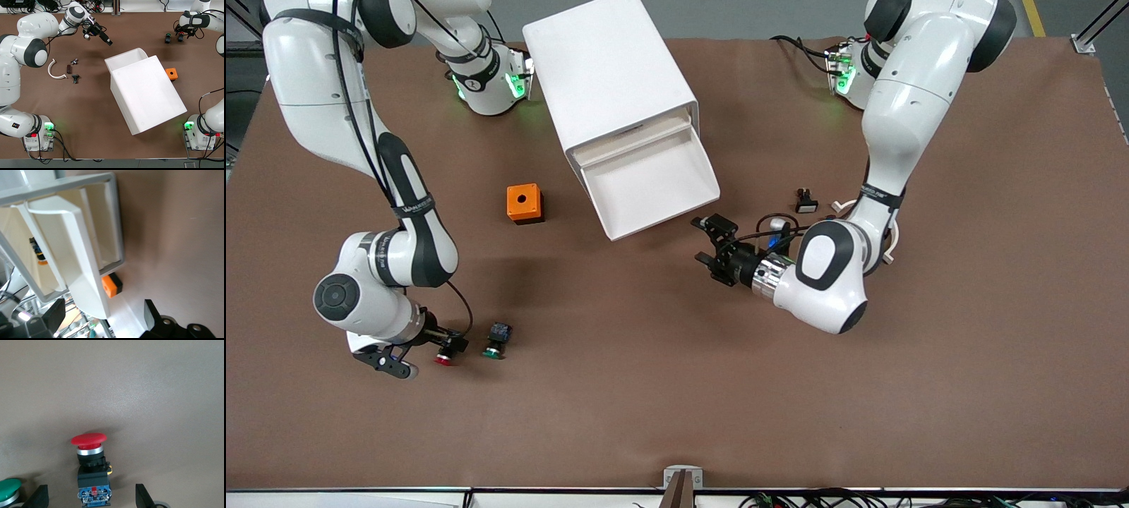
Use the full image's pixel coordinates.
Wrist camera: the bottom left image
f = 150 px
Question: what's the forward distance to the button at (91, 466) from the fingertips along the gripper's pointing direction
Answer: approximately 0.9 centimeters

